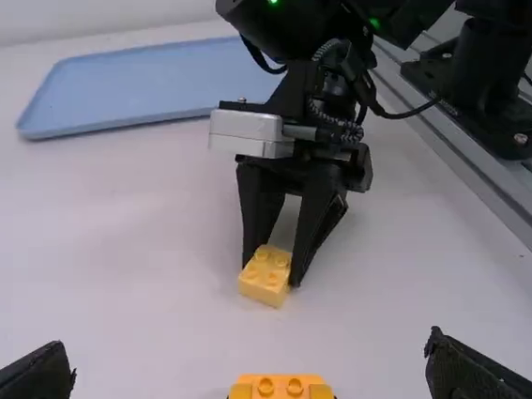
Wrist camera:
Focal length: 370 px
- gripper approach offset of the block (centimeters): 14.8
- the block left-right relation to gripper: right
